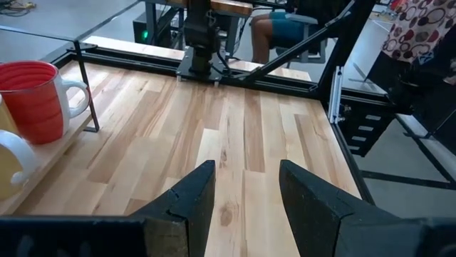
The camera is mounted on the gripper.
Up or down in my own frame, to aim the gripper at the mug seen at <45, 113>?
down

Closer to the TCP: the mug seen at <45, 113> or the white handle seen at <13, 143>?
the white handle

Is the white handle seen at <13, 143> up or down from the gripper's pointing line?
down

